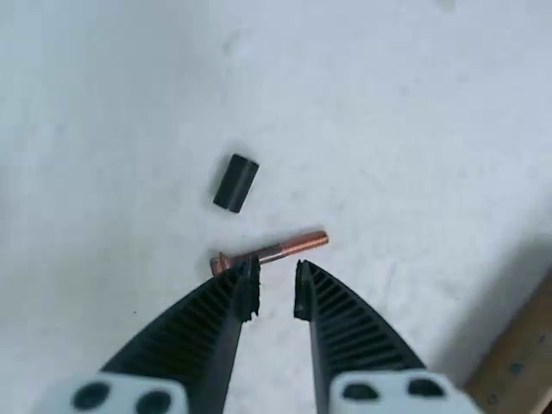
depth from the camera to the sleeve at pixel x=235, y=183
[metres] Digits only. 0.235
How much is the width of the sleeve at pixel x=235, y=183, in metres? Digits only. 0.018
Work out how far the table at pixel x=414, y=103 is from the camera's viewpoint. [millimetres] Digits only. 250
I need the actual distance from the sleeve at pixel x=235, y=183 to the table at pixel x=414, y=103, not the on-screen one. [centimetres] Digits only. 12.5
